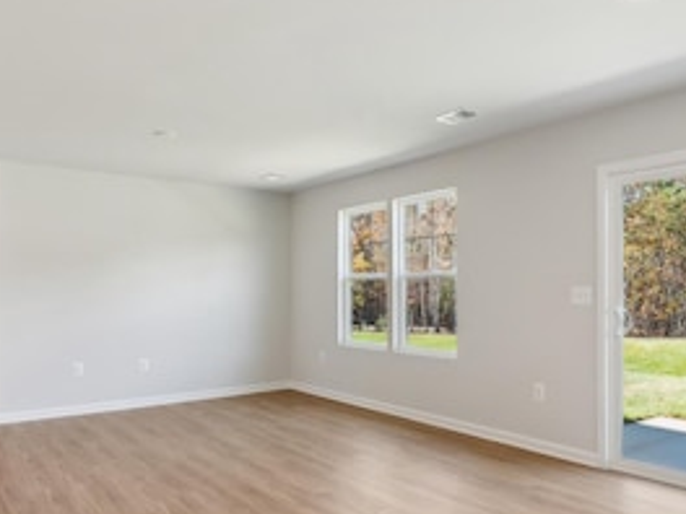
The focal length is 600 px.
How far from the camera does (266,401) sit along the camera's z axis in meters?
6.56

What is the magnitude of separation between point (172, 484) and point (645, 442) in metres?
3.14

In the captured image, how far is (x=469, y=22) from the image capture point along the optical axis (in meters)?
2.68

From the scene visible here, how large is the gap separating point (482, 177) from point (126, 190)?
3.68 m

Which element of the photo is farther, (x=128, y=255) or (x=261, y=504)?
(x=128, y=255)

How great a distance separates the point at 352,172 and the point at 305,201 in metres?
1.15

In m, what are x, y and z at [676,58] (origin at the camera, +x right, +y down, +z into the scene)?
(1.73, -1.01, 2.96)

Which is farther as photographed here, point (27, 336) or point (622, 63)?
point (27, 336)

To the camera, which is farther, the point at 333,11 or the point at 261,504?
the point at 261,504

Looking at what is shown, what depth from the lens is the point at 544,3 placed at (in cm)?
247

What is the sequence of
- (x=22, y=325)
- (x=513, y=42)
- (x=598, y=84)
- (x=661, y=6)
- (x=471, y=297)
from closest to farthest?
(x=661, y=6) → (x=513, y=42) → (x=598, y=84) → (x=471, y=297) → (x=22, y=325)

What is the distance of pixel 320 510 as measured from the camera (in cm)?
326

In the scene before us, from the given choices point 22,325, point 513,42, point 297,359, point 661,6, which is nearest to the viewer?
point 661,6

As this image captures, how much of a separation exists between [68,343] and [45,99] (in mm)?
2849

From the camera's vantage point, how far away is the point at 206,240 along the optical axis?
6.92m

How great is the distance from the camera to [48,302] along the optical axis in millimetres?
6044

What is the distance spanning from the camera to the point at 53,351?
6042 mm

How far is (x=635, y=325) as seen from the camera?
145 inches

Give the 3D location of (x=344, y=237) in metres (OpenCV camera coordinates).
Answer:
(0.08, -0.18, 6.56)

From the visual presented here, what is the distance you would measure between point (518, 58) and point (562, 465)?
2.62m

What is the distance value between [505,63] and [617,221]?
4.61ft

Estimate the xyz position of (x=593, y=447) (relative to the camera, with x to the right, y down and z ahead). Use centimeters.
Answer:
(171, 129, 381)

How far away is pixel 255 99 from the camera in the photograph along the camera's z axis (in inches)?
154
